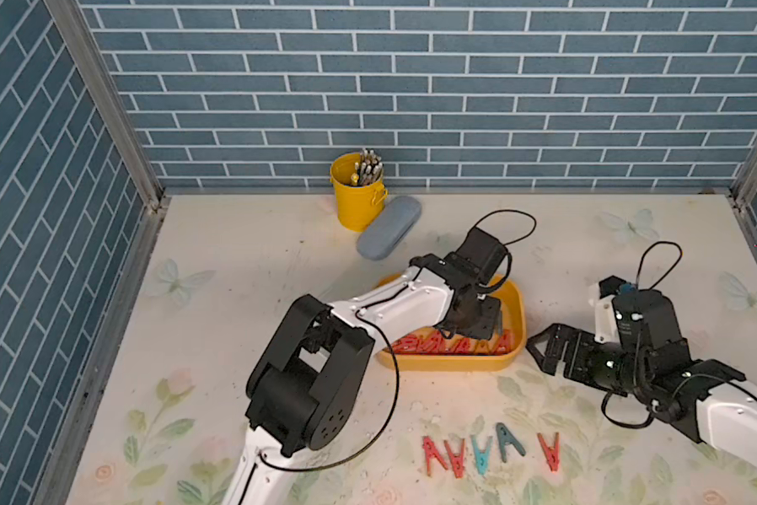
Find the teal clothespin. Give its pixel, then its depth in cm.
(506, 438), 90.6 cm
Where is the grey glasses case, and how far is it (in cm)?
(386, 232), 112.2 cm
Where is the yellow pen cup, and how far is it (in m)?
(361, 193), 1.104 m
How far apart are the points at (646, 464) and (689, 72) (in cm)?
65.2
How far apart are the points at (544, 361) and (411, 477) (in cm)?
26.3
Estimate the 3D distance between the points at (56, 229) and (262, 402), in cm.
55.8
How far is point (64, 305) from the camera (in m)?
0.97
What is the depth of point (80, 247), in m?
1.02
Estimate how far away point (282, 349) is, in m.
0.61
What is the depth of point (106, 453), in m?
0.90
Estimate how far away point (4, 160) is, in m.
0.83
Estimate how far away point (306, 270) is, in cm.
111.4
